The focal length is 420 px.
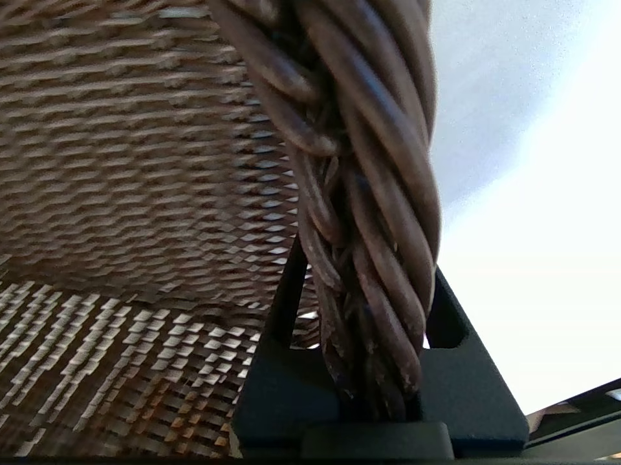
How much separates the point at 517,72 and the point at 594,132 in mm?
51

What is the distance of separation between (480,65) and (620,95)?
0.07 m

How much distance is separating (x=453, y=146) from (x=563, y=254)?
0.329ft

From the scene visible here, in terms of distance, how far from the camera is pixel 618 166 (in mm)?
208

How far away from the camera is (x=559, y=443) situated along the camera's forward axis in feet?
1.04

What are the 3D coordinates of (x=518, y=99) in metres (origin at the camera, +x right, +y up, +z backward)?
(0.099, 0.063, -0.197)

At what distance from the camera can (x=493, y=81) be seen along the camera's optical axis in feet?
0.64

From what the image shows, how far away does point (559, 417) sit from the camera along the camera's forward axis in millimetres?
319

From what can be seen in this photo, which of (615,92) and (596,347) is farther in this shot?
(596,347)

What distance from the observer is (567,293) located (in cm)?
26.4

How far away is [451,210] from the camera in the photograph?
24.1 cm

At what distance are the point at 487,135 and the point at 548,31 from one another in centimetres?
5.1

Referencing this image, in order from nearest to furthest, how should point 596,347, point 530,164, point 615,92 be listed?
point 615,92
point 530,164
point 596,347

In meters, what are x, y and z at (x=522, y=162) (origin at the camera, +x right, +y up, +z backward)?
(0.110, 0.036, -0.216)

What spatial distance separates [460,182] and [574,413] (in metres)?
0.22

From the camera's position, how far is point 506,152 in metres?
0.21

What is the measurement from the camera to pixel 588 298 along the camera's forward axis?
263 mm

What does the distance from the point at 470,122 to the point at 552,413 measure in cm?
25.3

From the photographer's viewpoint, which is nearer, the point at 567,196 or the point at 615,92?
the point at 615,92

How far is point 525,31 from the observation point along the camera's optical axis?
0.587 feet

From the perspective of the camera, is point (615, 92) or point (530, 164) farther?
point (530, 164)

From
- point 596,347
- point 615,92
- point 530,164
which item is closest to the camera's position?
point 615,92

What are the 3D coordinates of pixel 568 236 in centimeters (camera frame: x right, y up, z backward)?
(14.9, -0.2, -23.8)
